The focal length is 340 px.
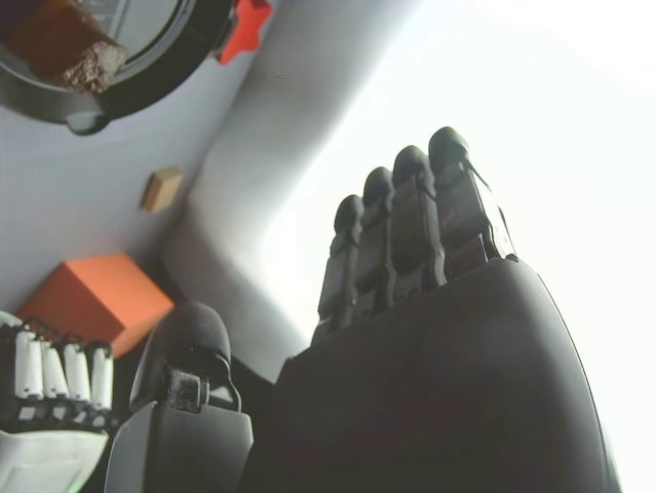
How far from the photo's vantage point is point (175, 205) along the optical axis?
51.1 centimetres

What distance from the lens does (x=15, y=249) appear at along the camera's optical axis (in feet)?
1.027

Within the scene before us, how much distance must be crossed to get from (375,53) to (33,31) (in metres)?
0.276

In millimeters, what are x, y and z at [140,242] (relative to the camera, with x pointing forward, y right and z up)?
(515, -322, 30)

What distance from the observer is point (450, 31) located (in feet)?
1.046

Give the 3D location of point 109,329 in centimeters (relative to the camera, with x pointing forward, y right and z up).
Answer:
(41.0, -29.5, -8.1)

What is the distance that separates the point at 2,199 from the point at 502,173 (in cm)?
45.9

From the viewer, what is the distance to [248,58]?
36.2 cm

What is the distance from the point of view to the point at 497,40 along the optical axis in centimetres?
31.4

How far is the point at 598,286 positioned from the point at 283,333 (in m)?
0.493

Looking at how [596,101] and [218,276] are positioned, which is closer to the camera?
[596,101]

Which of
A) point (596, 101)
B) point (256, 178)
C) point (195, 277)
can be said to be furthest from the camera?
point (195, 277)

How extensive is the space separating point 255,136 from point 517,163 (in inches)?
12.45

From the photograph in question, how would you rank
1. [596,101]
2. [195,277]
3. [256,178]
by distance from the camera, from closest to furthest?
1. [596,101]
2. [256,178]
3. [195,277]

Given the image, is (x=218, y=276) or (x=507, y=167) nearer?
(x=507, y=167)

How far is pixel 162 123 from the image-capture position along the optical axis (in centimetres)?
33.7

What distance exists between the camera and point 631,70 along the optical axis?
0.977 ft

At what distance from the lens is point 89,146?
284 mm

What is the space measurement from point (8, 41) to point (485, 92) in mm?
361

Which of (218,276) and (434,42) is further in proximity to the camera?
(218,276)

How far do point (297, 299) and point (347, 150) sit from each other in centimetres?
27.1

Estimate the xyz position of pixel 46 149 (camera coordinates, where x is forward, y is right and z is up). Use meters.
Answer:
(0.252, -0.232, 0.086)

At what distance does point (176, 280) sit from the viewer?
0.640m
